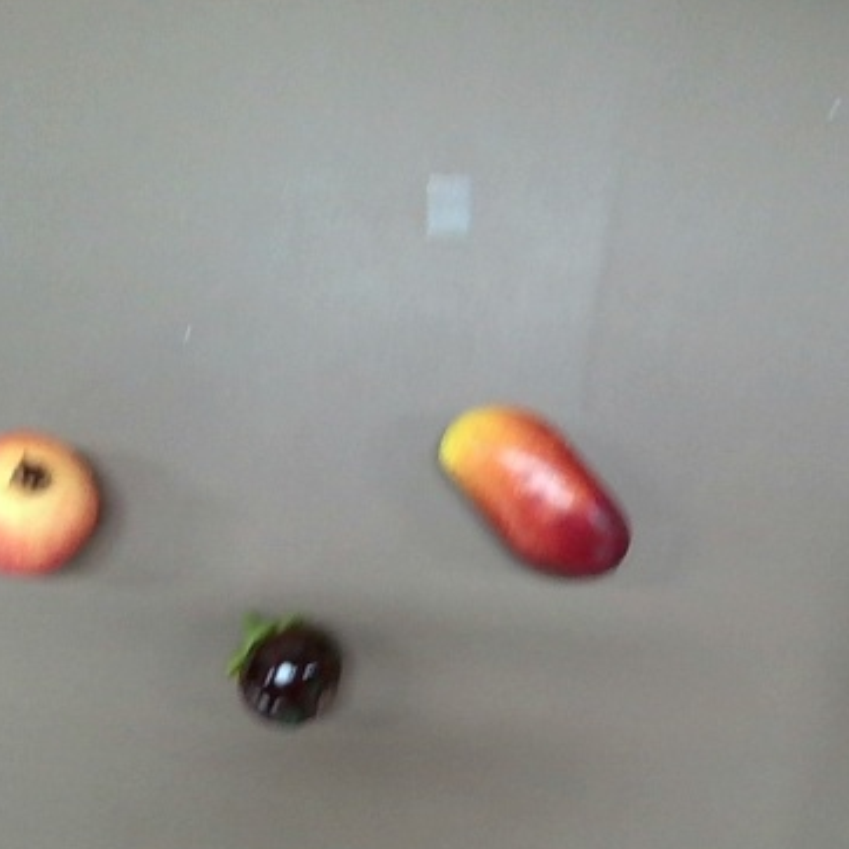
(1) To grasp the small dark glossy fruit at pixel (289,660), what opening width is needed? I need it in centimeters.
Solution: I'd put it at 6.0 cm.
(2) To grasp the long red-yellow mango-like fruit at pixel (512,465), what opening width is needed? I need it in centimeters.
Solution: I'd put it at 6.1 cm.
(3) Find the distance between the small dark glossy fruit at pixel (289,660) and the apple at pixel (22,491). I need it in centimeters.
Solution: Around 16.6 cm, point to point.
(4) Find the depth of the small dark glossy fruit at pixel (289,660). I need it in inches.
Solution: 20.2 in from the camera.
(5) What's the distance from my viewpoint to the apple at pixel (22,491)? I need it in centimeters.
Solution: Somewhere near 47.1 cm.
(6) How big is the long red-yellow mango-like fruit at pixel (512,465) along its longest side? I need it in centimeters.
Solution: It's 11.7 cm long.
